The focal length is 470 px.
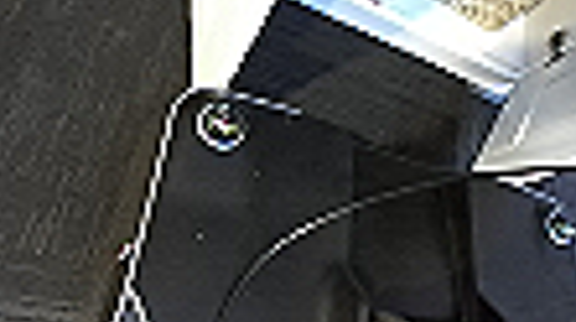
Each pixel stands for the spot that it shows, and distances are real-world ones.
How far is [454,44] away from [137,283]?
869 mm

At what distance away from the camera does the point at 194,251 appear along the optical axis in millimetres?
462

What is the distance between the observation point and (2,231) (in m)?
0.673

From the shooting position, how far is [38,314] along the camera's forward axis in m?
0.653

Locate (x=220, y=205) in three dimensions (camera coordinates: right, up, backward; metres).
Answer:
(-0.069, -0.047, -0.495)

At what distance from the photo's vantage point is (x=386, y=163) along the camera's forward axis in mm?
674

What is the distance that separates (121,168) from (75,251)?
0.462 ft

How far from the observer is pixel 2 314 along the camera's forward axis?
640 mm

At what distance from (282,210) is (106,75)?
0.432 m

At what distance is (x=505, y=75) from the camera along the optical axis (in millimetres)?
1068

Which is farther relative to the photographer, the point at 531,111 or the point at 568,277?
the point at 531,111

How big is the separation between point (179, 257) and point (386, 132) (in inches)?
24.30

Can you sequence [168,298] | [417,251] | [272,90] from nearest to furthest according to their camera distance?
[168,298] → [417,251] → [272,90]

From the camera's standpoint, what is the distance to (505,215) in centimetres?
66.1

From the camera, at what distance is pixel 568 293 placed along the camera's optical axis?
2.100 feet

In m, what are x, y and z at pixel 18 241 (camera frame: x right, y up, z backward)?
(-0.368, -0.112, -0.674)

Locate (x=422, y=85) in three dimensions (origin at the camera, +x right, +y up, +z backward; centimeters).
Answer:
(30.5, 17.0, -104.2)

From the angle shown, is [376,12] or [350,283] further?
[376,12]

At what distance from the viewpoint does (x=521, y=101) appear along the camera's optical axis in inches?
38.82

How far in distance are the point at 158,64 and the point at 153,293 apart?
1.620 feet

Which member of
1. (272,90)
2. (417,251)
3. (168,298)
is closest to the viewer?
(168,298)

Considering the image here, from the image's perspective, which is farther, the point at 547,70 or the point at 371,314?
the point at 547,70

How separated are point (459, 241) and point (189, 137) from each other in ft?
1.275
